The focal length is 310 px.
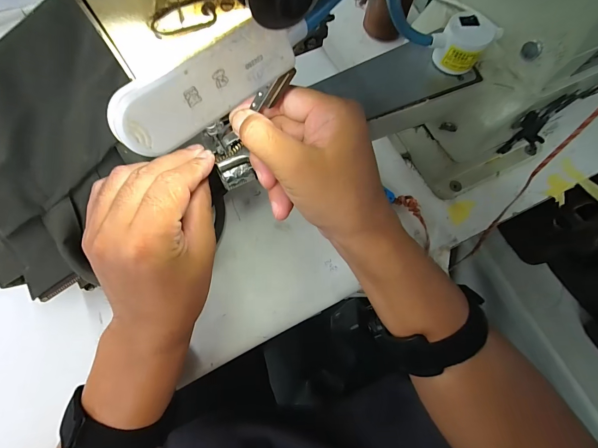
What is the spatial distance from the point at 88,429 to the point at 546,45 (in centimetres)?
42.2

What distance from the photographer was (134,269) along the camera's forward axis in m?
0.169

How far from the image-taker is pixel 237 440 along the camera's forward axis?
1.272 ft

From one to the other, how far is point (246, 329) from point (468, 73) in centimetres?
31.7

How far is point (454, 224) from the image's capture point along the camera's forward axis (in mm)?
404

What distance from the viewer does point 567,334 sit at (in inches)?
21.79

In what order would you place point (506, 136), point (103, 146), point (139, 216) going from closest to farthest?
point (139, 216) → point (103, 146) → point (506, 136)

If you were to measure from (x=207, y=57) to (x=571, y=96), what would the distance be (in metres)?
0.342

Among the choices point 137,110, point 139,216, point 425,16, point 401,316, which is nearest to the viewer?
point 137,110

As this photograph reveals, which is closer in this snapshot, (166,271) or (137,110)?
(137,110)

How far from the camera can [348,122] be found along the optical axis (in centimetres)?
19.7

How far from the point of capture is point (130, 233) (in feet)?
0.557

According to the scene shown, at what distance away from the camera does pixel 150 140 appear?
4.35 inches

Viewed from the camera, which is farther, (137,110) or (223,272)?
(223,272)

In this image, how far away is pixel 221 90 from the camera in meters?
0.119

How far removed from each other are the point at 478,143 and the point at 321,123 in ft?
0.666

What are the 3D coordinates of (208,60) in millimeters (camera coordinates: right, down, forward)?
(-32, -59, 111)

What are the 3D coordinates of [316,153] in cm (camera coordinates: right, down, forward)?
(1.1, -4.3, 19.0)

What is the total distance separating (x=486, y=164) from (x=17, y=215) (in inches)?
20.32

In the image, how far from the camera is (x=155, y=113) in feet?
0.353

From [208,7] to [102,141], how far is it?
0.195 meters

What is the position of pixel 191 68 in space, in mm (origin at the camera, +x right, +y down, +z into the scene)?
(-38, -55, 108)

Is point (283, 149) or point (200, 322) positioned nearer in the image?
point (283, 149)
